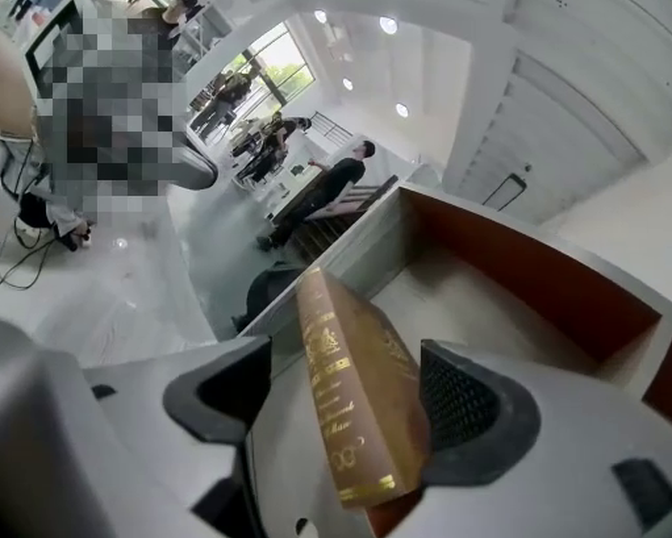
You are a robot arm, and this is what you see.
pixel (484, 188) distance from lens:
2.04 meters
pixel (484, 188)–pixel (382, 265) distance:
2.70 meters
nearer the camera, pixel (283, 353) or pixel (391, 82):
pixel (283, 353)
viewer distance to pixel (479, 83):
0.88 meters
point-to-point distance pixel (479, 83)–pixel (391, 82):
5.16 meters
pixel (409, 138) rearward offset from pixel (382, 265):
5.55 meters
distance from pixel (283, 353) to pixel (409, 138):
7.79 meters
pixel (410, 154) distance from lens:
5.98 meters
